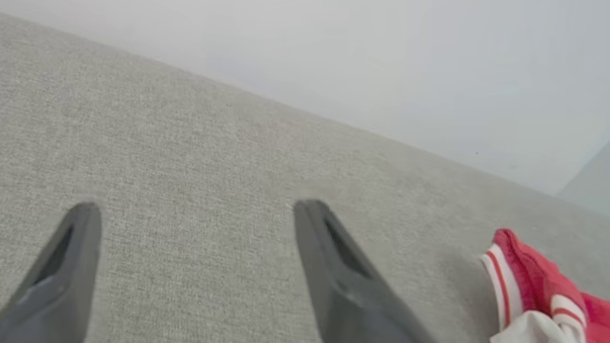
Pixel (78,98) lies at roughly 27.1 cm from the camera.
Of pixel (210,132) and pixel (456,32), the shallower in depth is pixel (210,132).
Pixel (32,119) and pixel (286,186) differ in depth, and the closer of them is pixel (32,119).
